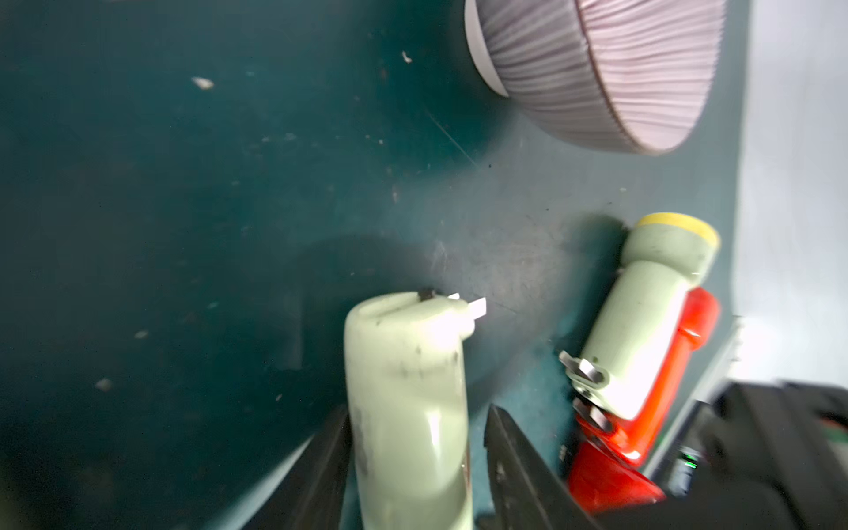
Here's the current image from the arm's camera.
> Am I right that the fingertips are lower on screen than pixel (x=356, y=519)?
no
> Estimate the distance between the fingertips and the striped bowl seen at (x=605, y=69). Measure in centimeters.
10.5 cm
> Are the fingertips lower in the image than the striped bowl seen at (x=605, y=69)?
yes
